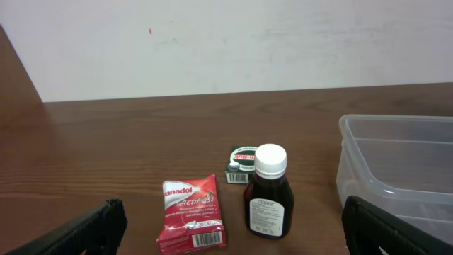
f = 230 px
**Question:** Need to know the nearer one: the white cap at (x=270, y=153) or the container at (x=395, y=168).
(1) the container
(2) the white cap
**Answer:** 2

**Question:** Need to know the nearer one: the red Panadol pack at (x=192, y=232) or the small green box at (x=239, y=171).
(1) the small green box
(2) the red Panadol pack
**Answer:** 2

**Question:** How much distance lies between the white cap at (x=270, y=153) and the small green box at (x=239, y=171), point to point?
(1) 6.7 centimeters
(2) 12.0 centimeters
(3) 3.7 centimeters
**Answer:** 2

